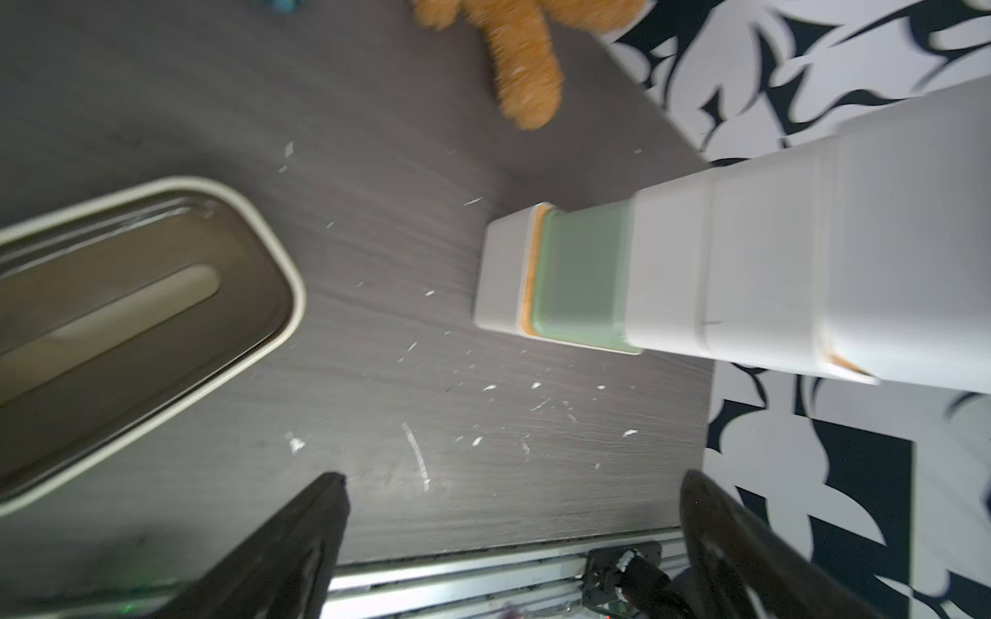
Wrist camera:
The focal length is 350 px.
**Question:** Please estimate how far the brown teddy bear @ (511, 22) lies ahead of the gripper tips along its pointing axis.
**Answer:** The brown teddy bear @ (511, 22) is 39.1 cm ahead.

**Question:** how far to strafe and how far to raise or lower to aim at the brown teddy bear @ (511, 22)
**Answer:** It needs 0.6 cm to the right and 16.7 cm up.

